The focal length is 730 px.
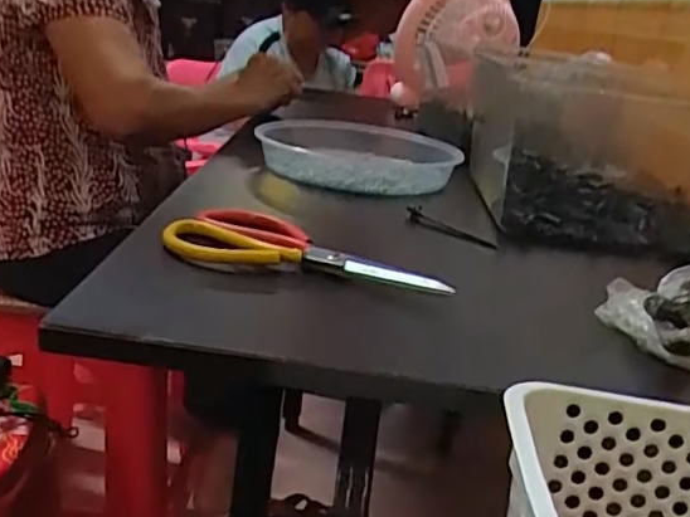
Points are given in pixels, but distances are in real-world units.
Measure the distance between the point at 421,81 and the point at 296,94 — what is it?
56.5cm

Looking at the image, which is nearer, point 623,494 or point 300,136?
point 623,494

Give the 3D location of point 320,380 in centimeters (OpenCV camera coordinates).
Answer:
(-1.4, 6.6, 39.6)

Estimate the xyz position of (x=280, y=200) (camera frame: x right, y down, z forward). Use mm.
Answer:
(-68, -61, 761)

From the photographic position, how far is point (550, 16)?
5.942 feet

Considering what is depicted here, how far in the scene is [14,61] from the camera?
36.32 inches

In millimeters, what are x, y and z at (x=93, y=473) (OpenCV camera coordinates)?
(-464, 398, 1323)

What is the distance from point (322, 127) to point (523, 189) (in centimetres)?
27.6

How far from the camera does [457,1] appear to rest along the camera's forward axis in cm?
181.0

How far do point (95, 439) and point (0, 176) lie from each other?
70.5 cm

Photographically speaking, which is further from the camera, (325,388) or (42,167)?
(42,167)

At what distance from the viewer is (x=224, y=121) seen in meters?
0.986

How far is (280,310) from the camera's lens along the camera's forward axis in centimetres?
50.6

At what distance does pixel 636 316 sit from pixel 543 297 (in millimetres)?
192

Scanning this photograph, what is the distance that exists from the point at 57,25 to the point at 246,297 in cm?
60.8

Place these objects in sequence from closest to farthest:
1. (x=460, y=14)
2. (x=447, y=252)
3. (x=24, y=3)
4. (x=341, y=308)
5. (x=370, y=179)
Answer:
1. (x=341, y=308)
2. (x=447, y=252)
3. (x=370, y=179)
4. (x=24, y=3)
5. (x=460, y=14)

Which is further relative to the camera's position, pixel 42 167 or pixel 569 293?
pixel 42 167

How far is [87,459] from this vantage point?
1.351 metres

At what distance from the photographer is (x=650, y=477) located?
414 mm

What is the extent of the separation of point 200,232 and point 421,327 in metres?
0.185

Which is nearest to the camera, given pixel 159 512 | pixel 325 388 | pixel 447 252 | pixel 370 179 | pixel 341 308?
pixel 325 388

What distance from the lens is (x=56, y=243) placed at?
0.924 m

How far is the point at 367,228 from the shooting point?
761mm
